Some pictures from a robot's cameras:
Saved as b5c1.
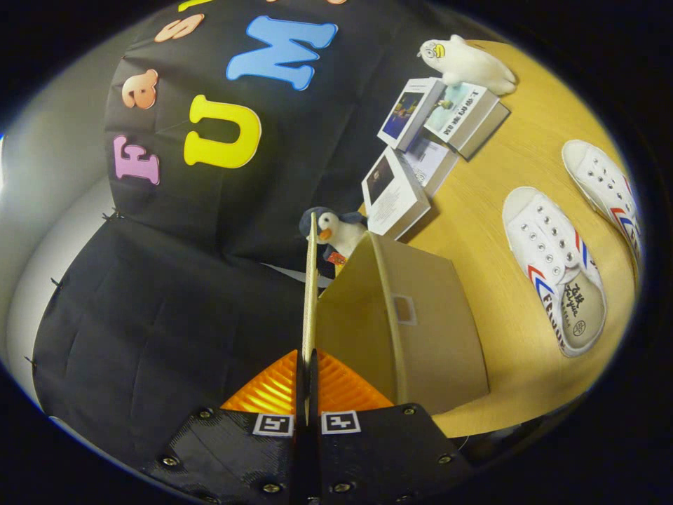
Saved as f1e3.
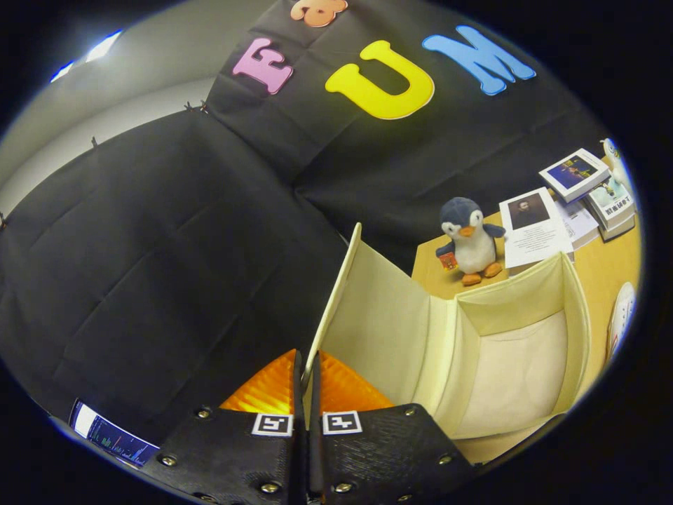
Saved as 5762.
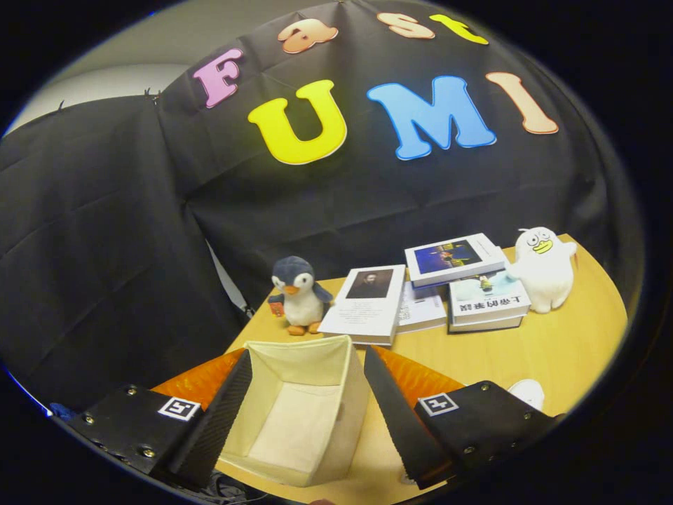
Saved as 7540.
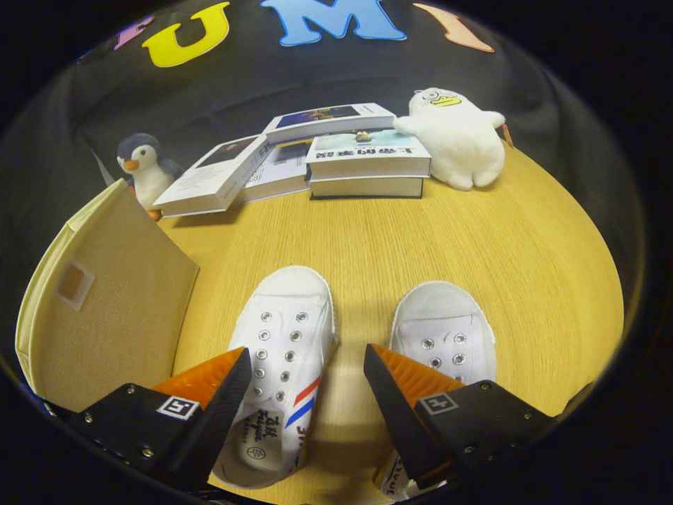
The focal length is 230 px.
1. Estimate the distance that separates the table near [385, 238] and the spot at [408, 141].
About 18.0 cm.
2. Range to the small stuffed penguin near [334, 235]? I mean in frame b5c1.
The depth is 58.0 cm.
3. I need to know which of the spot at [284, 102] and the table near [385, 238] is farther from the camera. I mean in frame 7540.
The spot at [284, 102] is further.
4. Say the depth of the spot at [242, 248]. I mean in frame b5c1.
The spot at [242, 248] sits about 108.4 cm away.
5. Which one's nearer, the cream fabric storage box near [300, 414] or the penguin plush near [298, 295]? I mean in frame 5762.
The cream fabric storage box is in front.
